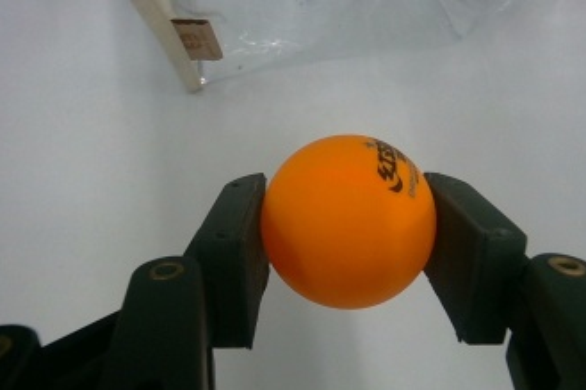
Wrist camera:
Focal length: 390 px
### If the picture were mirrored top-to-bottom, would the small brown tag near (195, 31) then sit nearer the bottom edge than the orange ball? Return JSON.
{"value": "yes"}

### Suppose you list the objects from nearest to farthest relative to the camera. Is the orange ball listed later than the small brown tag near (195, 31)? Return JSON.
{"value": "no"}

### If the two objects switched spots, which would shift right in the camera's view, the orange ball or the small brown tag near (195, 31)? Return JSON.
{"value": "the small brown tag"}

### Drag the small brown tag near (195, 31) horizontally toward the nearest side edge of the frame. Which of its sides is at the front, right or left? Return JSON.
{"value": "left"}

